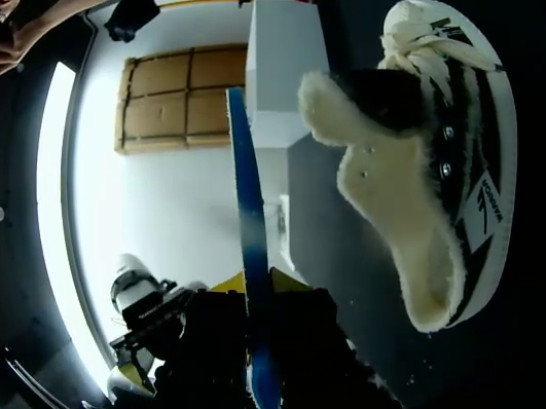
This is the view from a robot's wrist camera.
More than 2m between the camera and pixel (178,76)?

no

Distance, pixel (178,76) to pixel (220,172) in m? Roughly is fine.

0.8

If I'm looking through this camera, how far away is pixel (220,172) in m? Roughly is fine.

1.5

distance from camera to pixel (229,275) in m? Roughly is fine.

1.6

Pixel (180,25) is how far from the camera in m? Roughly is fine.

1.3

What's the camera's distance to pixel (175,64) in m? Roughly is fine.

1.3

